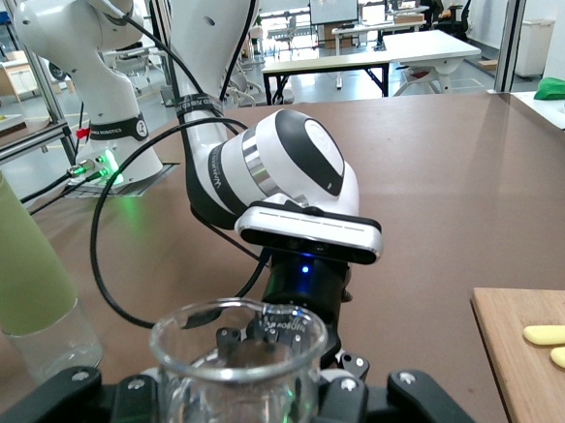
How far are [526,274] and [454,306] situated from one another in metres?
0.119

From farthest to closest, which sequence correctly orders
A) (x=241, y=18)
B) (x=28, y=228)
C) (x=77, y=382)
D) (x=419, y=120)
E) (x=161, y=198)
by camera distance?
(x=419, y=120) > (x=161, y=198) > (x=241, y=18) > (x=28, y=228) > (x=77, y=382)

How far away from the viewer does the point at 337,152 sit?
386 mm

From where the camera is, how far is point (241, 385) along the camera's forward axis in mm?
98

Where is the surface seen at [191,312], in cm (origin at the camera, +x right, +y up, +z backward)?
(-3.2, -3.6, -13.2)

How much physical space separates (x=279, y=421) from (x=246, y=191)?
29.4 cm

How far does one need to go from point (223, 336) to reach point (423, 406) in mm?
74

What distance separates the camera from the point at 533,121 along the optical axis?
0.979 m

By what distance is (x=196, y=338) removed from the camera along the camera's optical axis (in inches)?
5.14

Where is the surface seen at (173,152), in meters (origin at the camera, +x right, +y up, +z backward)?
(-0.311, 0.170, -1.074)

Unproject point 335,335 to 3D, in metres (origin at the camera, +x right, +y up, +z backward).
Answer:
(0.041, -0.096, -0.288)

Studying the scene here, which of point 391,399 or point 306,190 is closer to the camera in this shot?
point 391,399

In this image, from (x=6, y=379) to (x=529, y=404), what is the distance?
530 mm

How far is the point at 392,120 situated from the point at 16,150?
1.409m

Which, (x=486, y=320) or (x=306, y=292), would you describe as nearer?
(x=306, y=292)

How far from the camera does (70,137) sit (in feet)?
5.555

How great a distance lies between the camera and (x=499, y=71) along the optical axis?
49.07 inches

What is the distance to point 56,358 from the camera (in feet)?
1.243

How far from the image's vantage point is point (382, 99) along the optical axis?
1361mm

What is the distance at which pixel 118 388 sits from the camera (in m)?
0.108

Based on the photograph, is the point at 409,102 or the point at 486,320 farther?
the point at 409,102

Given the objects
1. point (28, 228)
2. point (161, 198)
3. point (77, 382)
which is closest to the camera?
point (77, 382)

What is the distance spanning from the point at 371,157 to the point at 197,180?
0.564 metres
